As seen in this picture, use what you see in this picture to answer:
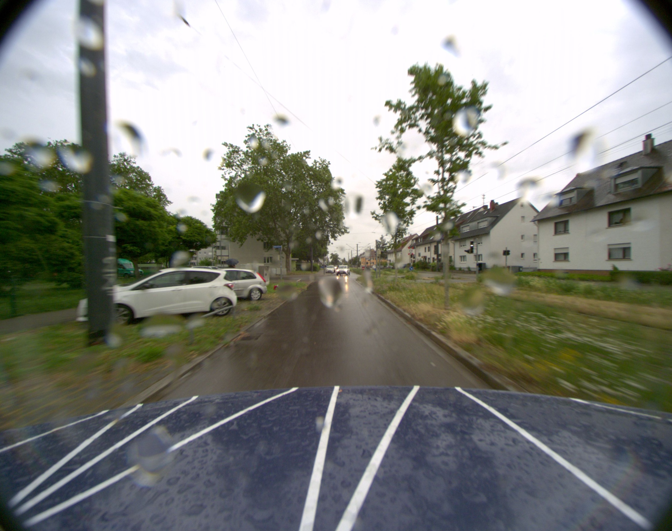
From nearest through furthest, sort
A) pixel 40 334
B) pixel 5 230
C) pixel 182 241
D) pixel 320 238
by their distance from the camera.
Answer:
pixel 40 334, pixel 5 230, pixel 182 241, pixel 320 238

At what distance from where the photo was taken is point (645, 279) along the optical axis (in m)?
15.2

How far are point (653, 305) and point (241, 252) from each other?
4353 cm

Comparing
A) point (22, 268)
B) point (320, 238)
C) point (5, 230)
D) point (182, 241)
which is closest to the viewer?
point (5, 230)

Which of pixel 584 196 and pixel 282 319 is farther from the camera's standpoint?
pixel 584 196

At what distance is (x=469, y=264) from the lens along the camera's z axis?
40873mm

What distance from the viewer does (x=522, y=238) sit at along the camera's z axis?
115 feet

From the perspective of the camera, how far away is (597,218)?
68.6ft

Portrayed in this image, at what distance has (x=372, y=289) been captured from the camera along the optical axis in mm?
13858

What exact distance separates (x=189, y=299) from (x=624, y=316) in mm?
12627

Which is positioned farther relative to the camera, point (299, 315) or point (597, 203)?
point (597, 203)

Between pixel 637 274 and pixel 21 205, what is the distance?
99.4 ft

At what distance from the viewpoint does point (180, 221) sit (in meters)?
15.5

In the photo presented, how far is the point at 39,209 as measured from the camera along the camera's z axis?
739 cm

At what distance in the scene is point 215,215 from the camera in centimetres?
3513

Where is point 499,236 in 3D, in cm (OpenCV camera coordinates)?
(2420, -468, 3511)

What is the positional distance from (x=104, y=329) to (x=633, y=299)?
16.1 metres

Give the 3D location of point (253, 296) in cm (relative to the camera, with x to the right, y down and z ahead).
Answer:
(-364, 122, 1026)

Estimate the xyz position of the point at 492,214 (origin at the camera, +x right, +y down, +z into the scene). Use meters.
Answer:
(25.76, -8.88, 39.15)

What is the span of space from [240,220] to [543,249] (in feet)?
118

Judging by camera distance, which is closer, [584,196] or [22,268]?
[22,268]

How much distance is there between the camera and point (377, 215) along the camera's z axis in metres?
11.0

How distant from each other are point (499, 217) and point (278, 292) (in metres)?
37.3
